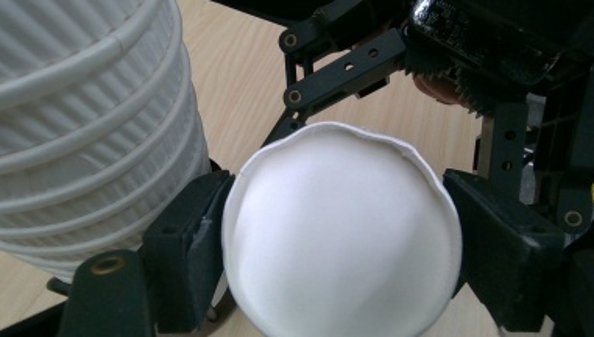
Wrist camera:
Pixel (189, 286) — depth? Answer in inches. Roughly is fine. Answer in JSON.
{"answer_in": 3}

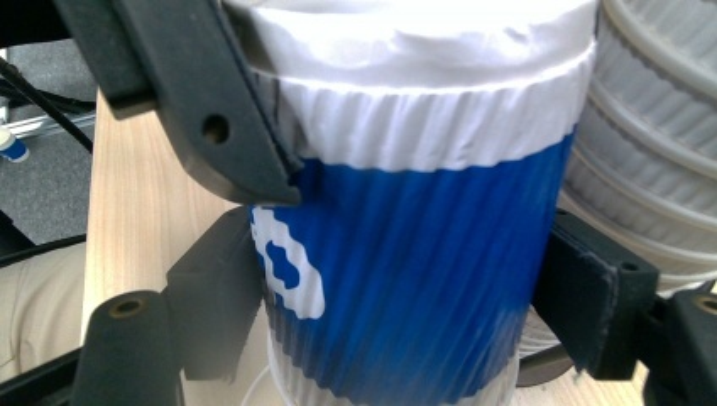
Pixel (213, 310) — depth? Answer in inches. Roughly is fine. Answer in JSON.
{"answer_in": 3}

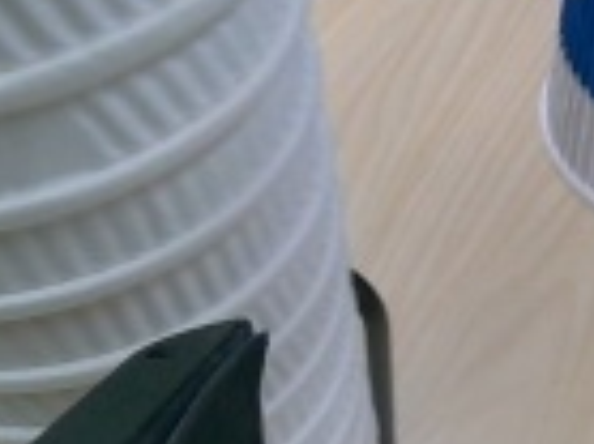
Pixel (506, 322) — depth? Answer in inches. Roughly is fine. Answer in JSON.
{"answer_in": 14}

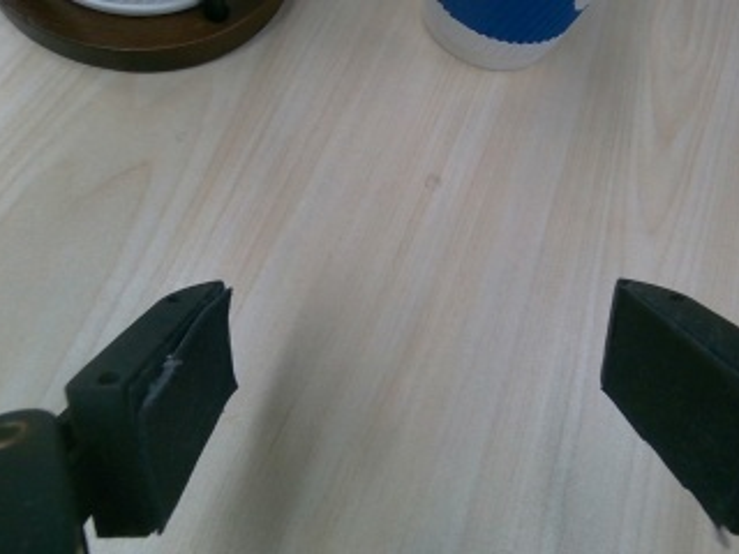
Pixel (372, 301) — depth? Answer in inches. Roughly is fine. Answer in JSON.
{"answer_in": 6}

